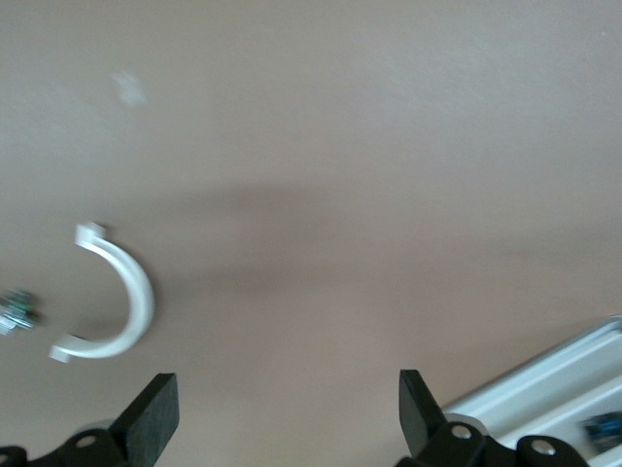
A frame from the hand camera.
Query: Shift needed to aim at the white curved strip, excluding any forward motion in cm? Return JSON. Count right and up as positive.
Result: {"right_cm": -26.3, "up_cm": 3.9}
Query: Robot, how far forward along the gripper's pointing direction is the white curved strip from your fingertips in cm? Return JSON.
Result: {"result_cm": 29.4}
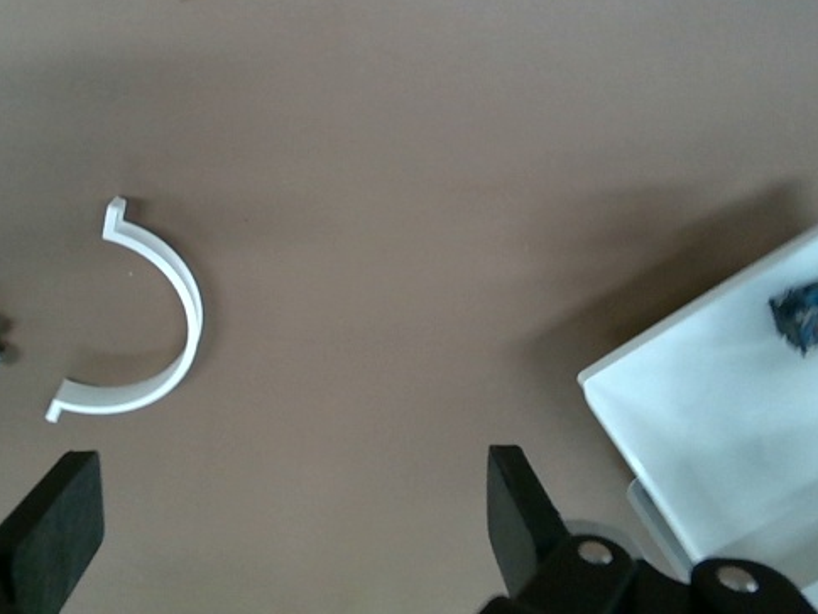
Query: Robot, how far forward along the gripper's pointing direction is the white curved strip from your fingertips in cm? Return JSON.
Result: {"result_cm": 35.0}
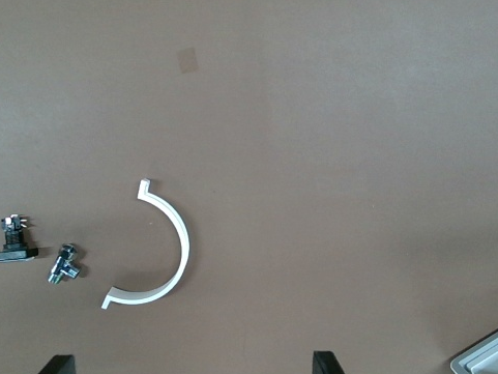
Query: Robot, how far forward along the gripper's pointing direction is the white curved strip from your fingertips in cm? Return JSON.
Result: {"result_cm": 40.0}
